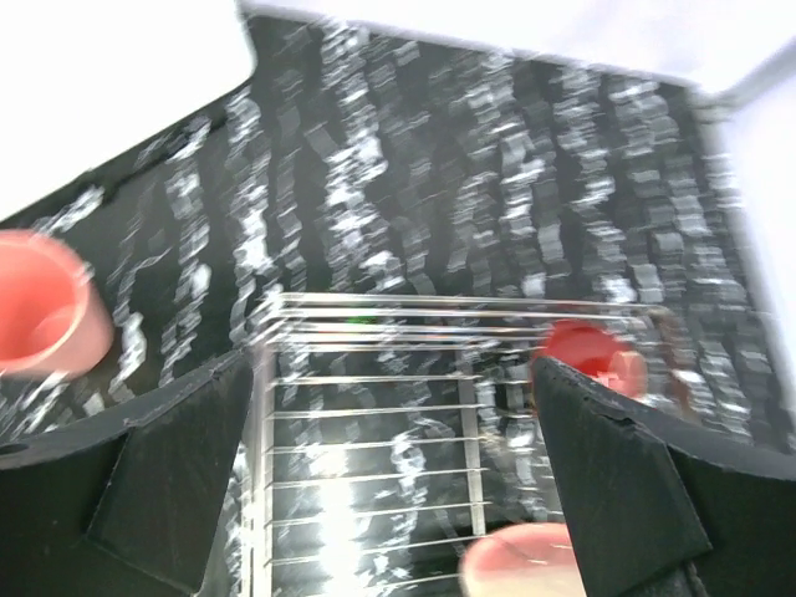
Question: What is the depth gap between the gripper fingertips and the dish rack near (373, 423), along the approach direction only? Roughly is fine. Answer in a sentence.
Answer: The forward distance from the fingertips along the approach axis to the dish rack near (373, 423) is 14 centimetres.

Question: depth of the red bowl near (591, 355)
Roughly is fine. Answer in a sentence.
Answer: From where the picture was taken, the red bowl near (591, 355) is about 44 centimetres away.

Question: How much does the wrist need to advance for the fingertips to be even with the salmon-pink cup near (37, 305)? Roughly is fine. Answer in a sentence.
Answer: Projected onto the approach axis, the distance from the fingertips to the salmon-pink cup near (37, 305) comes to 17 centimetres.

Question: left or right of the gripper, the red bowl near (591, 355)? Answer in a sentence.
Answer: Measured against the claw, the red bowl near (591, 355) lies right.

